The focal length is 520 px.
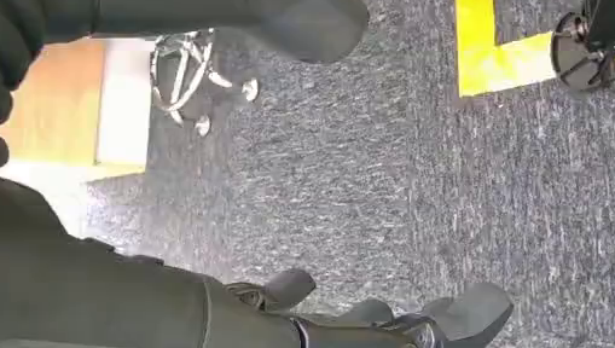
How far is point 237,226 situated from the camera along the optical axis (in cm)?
113.8

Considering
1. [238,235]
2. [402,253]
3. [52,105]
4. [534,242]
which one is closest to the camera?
[534,242]

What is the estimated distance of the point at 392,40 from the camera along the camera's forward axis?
0.820 metres

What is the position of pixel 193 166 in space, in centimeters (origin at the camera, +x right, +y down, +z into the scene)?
(-27.1, -1.9, 130.9)

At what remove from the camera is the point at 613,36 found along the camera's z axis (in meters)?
0.488

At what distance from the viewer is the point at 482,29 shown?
688 mm

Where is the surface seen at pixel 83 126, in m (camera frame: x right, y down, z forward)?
(-0.612, -0.133, 1.521)

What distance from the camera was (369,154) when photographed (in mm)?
844

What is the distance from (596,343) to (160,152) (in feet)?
3.918

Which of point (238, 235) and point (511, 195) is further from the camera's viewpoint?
point (238, 235)

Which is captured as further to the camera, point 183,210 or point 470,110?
point 183,210

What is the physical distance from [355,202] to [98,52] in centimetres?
101.3

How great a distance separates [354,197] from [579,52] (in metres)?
0.417

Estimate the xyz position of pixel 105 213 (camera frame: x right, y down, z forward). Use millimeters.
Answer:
(-643, 126, 1767)

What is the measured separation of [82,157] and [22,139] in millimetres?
152

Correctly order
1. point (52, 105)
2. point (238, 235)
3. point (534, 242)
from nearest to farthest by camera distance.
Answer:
point (534, 242) < point (238, 235) < point (52, 105)

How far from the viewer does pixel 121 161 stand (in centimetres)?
156.1

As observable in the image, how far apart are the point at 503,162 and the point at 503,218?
0.234 feet

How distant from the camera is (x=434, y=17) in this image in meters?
0.755

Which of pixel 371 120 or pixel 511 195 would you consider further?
pixel 371 120

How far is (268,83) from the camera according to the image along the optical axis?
1084 millimetres

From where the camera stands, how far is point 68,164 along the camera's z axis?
59.37 inches

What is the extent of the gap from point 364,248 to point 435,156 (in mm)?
198
